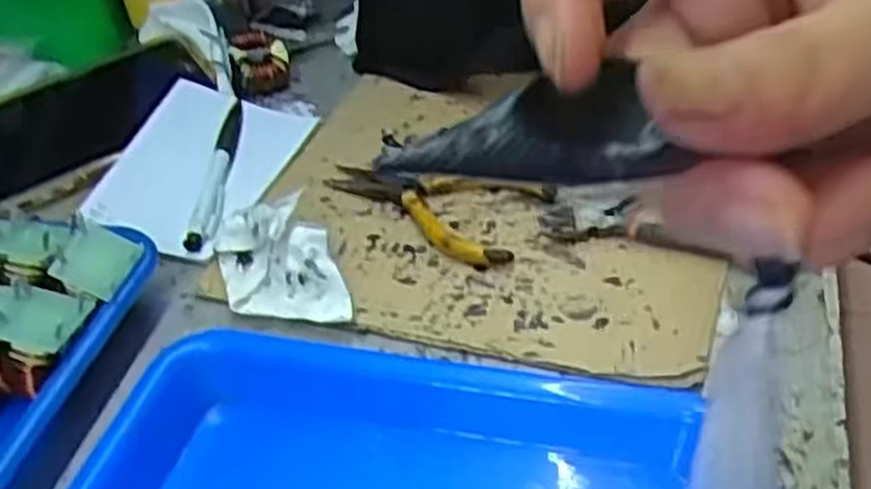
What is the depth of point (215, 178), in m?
0.499
